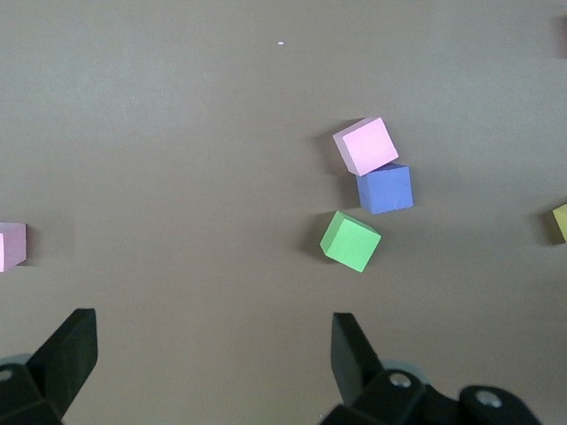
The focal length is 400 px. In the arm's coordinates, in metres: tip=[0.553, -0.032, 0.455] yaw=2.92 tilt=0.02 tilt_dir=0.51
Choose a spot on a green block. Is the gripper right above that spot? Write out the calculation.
Green block: at (350, 241)
Where the gripper would land: (237, 192)
Gap right in the image ≈ 0.161 m
Gap up in the image ≈ -0.066 m
Image right, in the arm's axes = (cos(yaw), sin(yaw)) = (cos(2.92), sin(2.92)) = (-0.976, 0.220)
Image up, in the arm's axes = (-sin(yaw), cos(yaw)) = (-0.220, -0.976)
Move = gap right * image right + gap up * image up = 0.161 * (-0.976, 0.220) + (-0.066) * (-0.220, -0.976) = (-0.143, 0.100) m
Goal = tip + move = (0.553, -0.032) + (-0.143, 0.100) = (0.410, 0.068) m
Distance to move = sqrt((-0.143)^2 + 0.100^2) = 0.174 m
Lined up (within 0.02 m)? 0.174 >= 0.02, so no
